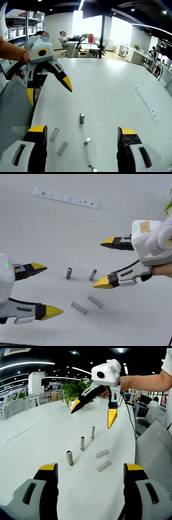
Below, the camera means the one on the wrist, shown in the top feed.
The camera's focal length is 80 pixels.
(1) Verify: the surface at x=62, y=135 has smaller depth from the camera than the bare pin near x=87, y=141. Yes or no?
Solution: no
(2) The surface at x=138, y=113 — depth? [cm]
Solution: around 28.5 centimeters
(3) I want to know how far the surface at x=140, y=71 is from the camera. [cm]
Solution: around 70.3 centimeters
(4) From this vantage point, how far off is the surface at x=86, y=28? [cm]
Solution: around 320.0 centimeters
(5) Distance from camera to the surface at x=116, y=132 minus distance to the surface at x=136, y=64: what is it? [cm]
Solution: around -305.2 centimeters
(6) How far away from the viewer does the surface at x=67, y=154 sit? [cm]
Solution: around 15.0 centimeters
